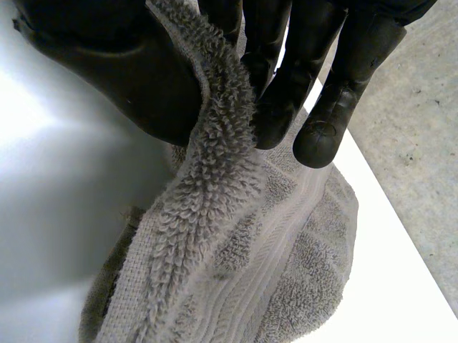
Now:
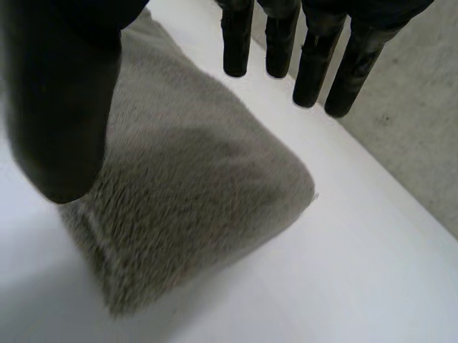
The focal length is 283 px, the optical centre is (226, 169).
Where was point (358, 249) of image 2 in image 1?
[350, 291]
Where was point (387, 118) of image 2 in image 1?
[411, 158]
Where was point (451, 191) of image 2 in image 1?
[456, 250]
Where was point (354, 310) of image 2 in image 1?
out of view
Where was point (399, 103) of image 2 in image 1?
[428, 147]
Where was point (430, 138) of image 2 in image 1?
[450, 190]
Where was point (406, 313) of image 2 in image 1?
out of view
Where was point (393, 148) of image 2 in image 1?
[408, 190]
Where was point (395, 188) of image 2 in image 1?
[399, 231]
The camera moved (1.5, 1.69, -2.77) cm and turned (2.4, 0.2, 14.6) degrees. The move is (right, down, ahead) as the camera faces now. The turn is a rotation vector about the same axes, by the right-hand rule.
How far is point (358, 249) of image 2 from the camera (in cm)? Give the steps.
Same point in image 1: (350, 291)
Lens distortion: small
With the camera's turn undone = (350, 291) rotated by (-2.4, -0.2, -14.6) degrees = (380, 269)
Disparity in x = 380 − 358 = 22 px
Pixels from centre = 380 − 226 = 154 px
Depth = (focal length × move right − pixels from centre × move ahead) ÷ disparity = (283 × 1.5 − 154 × (-2.77)) ÷ 22 = (424.5 − (-426.58)) ÷ 22 = 851.08 ÷ 22 = 38.7 cm
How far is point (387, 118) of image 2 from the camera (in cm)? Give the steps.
Same point in image 1: (411, 158)
Lens distortion: small
With the camera's turn undone = (411, 158) rotated by (-2.4, -0.2, -14.6) degrees = (402, 124)
Disparity in x = 402 − 387 = 15 px
Pixels from centre = 402 − 226 = 176 px
Depth = (focal length × move right − pixels from centre × move ahead) ÷ disparity = (283 × 1.5 − 176 × (-2.77)) ÷ 15 = (424.5 − (-487.52)) ÷ 15 = 912.02 ÷ 15 = 60.8 cm
